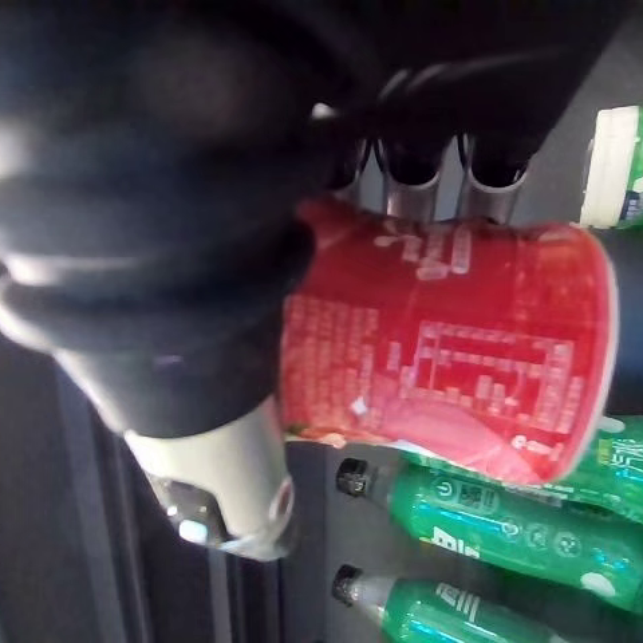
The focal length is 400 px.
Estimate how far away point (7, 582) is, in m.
0.258
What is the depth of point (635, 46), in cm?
27.9
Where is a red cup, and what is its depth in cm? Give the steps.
Pixel: (452, 336)
Endpoints: (436, 456), (463, 220)
Span in the image = √((463 - 436)² + (456 - 220)²) = 238 px
Actual span ≈ 5.6 cm
Depth = focal length × actual span / span in the image = 400 × 5.6 / 238 = 9.4 cm
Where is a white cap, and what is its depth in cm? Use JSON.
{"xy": [608, 168], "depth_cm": 18.3}
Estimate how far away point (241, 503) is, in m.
0.081
